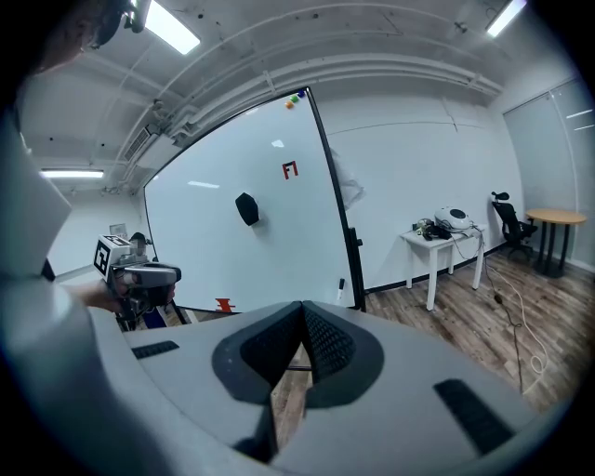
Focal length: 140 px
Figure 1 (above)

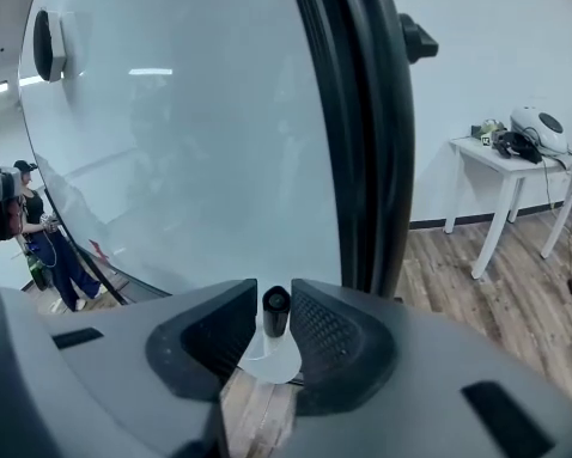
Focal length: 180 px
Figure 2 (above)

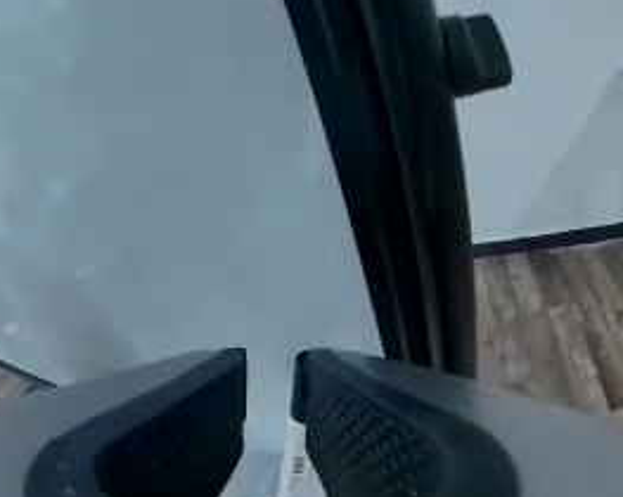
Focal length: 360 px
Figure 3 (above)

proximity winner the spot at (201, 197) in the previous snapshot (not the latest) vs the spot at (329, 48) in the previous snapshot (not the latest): spot at (329, 48) in the previous snapshot (not the latest)
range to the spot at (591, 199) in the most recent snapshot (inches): 54
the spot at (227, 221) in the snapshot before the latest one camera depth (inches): 6
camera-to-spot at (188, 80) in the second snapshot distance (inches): 3
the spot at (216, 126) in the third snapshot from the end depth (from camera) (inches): 20
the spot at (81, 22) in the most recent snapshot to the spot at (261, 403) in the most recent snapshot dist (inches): 10
